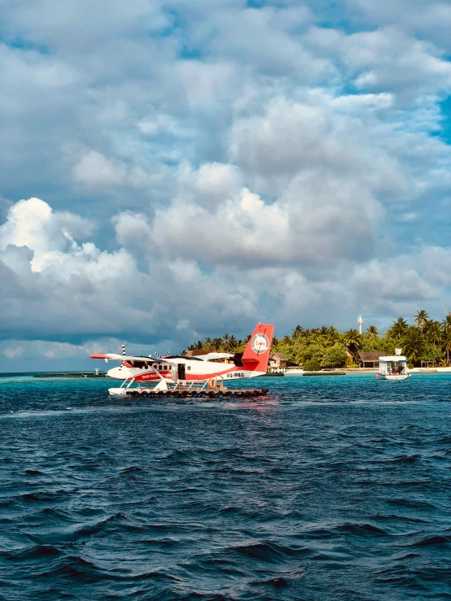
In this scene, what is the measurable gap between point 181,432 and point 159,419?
923 centimetres

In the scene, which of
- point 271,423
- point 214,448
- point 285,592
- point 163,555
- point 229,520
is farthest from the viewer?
point 271,423

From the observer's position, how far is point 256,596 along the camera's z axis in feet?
30.4

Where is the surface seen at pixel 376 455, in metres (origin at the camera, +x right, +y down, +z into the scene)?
(6.64, 6.80, 23.80)

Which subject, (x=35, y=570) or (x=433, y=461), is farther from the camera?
(x=433, y=461)

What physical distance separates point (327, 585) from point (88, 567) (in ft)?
15.4

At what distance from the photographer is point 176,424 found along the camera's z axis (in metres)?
37.8

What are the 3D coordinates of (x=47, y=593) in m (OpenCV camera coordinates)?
(-3.16, 5.20, 9.61)

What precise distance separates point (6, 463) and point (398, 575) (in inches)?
732

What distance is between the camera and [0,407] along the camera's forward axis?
196 feet

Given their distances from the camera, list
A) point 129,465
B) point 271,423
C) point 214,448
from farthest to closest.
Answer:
1. point 271,423
2. point 214,448
3. point 129,465

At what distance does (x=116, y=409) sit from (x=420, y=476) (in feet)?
122

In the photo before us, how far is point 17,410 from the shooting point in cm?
5503

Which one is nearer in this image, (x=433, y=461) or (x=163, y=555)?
(x=163, y=555)

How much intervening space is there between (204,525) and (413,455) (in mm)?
13239

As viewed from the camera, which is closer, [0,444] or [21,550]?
[21,550]

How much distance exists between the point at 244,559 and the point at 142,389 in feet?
189

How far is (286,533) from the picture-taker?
1264 cm

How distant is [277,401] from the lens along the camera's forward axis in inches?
2327

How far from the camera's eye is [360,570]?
1039 cm

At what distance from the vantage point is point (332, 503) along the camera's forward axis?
15.5 m

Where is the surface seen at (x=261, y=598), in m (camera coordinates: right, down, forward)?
(0.61, 5.06, 9.19)

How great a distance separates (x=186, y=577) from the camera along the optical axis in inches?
399
